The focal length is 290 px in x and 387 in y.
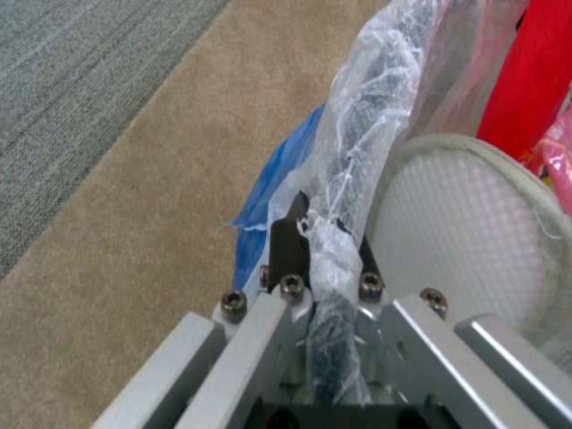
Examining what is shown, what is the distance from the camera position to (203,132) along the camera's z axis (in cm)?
47.2

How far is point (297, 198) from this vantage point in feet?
0.42

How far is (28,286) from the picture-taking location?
12.90 inches

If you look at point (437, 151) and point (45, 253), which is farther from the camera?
point (45, 253)

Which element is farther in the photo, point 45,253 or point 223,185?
point 223,185

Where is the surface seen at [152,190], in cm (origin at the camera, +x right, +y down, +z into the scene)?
(-19.0, -2.7, 41.2)

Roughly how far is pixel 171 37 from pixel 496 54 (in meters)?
0.55

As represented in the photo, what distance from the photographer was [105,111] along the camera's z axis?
1.441 ft

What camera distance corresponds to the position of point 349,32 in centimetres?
69.7

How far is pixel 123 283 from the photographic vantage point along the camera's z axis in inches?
14.06

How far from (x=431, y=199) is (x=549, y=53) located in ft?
0.18

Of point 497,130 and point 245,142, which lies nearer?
point 497,130

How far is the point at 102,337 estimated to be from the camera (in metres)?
0.33

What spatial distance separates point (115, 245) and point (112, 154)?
110 mm

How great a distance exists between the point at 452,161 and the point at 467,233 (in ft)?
0.08

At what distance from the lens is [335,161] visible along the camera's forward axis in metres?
0.11

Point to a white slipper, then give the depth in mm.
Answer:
[465,233], 130 mm

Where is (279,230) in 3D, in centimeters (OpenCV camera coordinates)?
(-0.2, 0.4, 11.5)
